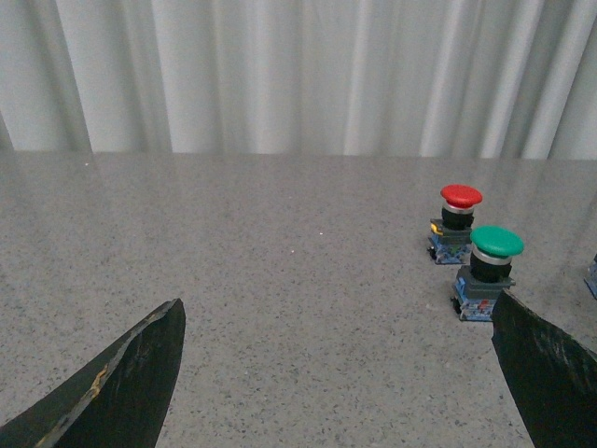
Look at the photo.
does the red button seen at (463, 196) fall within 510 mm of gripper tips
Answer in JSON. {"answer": true}
